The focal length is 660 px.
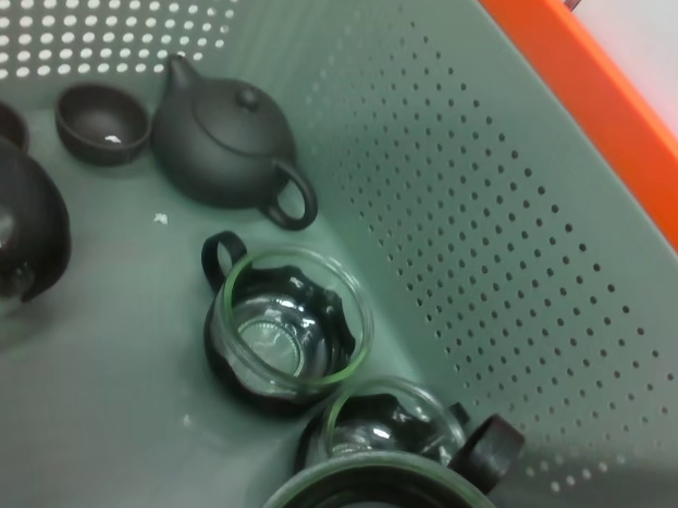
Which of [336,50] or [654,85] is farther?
[336,50]

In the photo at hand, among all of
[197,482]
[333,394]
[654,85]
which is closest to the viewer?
[654,85]

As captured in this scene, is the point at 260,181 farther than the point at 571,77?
Yes

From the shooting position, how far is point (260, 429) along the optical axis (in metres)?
0.314

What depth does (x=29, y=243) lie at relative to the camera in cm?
25.8

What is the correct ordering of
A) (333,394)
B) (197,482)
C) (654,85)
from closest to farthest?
(654,85)
(197,482)
(333,394)

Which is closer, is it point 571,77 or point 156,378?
point 571,77

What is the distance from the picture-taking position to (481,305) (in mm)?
321

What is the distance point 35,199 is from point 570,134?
0.212 m

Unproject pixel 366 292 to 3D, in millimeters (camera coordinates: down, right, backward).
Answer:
(22, 16, -383)

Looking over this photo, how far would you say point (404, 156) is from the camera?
33.5 cm

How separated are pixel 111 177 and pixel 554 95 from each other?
226 mm

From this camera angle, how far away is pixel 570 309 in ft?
0.929

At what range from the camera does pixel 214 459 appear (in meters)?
0.298

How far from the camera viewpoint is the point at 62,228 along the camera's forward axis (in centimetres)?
27.0

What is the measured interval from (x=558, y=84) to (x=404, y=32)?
8.4 cm

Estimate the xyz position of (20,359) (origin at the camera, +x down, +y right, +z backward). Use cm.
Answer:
(4.5, -13.6, -28.5)

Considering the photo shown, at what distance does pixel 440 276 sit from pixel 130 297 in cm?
15.4

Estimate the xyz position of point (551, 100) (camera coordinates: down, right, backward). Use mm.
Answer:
(-62, 86, -267)

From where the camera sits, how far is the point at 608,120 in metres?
0.252

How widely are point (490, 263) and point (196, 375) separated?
149 mm

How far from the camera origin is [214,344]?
30.2cm

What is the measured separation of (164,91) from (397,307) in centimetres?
17.6
